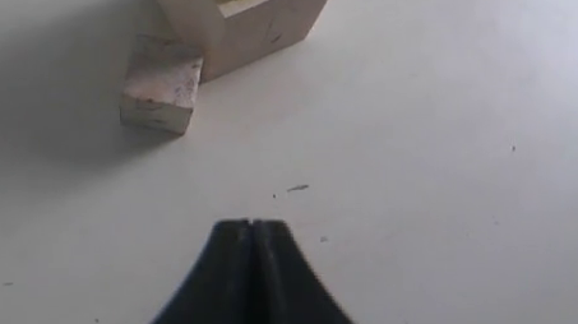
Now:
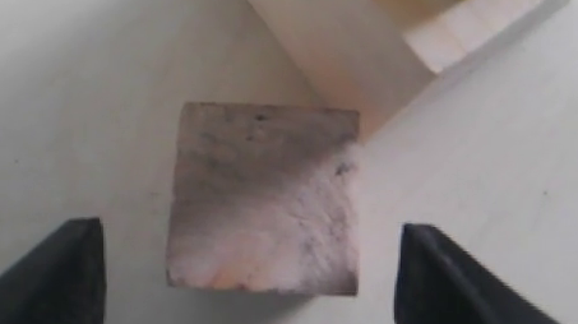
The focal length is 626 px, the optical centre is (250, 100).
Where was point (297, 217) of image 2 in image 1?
[175, 79]
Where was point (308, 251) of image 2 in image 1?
[177, 91]
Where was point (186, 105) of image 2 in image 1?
[137, 35]
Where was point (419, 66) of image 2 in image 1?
[221, 16]
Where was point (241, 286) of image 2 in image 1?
[150, 99]
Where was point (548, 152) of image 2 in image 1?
[285, 95]
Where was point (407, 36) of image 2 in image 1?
[218, 5]
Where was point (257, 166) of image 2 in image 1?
[162, 60]
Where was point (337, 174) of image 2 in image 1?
[192, 67]
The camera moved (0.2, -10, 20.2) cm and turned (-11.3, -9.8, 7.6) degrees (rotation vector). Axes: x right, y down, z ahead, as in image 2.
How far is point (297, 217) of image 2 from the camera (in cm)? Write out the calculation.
Same point in image 1: (175, 79)
Lens distortion: small
Without the rotation = (175, 79) rotated by (11.3, 9.8, -7.6) degrees = (271, -43)
Parallax in y = -43 - 217 = -260 px
Pixels from centre = -43 - 100 = -143 px
Depth = (focal length · move down - pixels from centre · move ahead) / parallax = (626 · (-10) - (-143) · 20.2) / (-260) = (-6260 - (-2888.6)) / (-260) = -3371.4 / (-260) = 13.0 cm
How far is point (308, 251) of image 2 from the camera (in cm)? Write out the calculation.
Same point in image 1: (177, 91)
Lens distortion: small
Without the rotation = (177, 91) rotated by (11.3, 9.8, -7.6) degrees = (275, -31)
Parallax in y = -31 - 251 = -282 px
Pixels from centre = -31 - 100 = -131 px
Depth = (focal length · move down - pixels from centre · move ahead) / parallax = (626 · (-10) - (-131) · 20.2) / (-282) = (-6260 - (-2646.2)) / (-282) = -3613.8 / (-282) = 12.8 cm
